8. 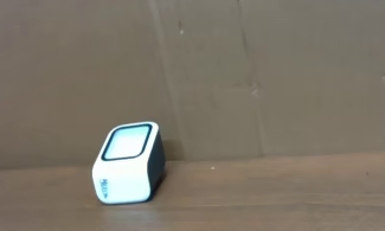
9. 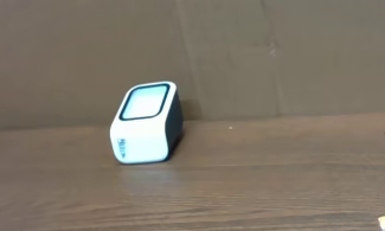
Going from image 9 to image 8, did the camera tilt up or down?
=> up
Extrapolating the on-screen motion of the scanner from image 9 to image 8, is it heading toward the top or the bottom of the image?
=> the bottom
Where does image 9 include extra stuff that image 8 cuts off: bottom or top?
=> bottom
